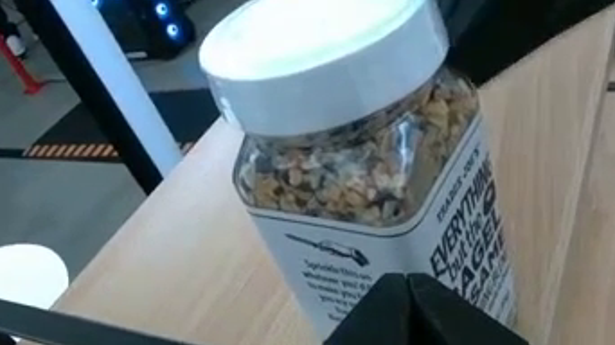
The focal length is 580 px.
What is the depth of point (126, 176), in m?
2.425
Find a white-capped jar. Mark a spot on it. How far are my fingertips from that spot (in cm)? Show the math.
Where the fingertips would meet: at (413, 304), depth ≈ 11.0 cm
White-capped jar: at (362, 173), depth ≈ 11.0 cm
Forward = object depth - fingertip depth = 11.0 - 11.0 = 0.0 cm
Right of the fingertips ≈ -1.0 cm
Down from the fingertips ≈ -2.5 cm
Straight-line distance = √(forward² + right² + down²) = √(0.0² + (-1.0)² + (-2.5)²) = 2.7 cm
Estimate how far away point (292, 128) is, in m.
0.104
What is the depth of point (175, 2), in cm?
335.4
